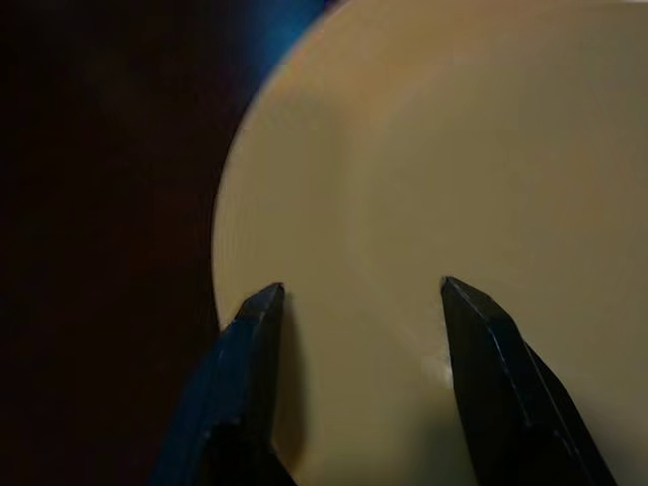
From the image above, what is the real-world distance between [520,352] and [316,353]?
0.171 feet

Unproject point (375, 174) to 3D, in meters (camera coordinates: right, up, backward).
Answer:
(0.014, 0.020, -0.126)

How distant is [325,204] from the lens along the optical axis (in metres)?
0.123

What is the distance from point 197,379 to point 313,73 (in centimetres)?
10.4

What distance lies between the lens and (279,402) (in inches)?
3.88

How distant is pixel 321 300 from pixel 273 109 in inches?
2.27

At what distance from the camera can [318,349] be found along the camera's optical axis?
0.111m

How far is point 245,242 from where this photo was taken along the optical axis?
0.376 ft

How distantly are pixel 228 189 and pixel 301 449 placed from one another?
0.223 ft

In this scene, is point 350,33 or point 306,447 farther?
point 350,33

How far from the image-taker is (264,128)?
0.123 metres

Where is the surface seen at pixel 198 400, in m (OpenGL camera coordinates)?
(-0.022, -0.027, -0.069)

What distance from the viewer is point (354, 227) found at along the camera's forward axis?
0.412ft

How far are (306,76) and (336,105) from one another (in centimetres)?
1.3

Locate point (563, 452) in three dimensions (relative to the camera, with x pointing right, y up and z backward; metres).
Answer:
(0.037, -0.033, -0.065)

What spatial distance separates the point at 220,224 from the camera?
106 millimetres

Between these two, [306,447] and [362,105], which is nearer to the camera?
[306,447]

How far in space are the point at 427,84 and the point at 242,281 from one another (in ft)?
0.302

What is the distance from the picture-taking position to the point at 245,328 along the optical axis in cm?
8.7

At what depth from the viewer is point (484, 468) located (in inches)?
3.15
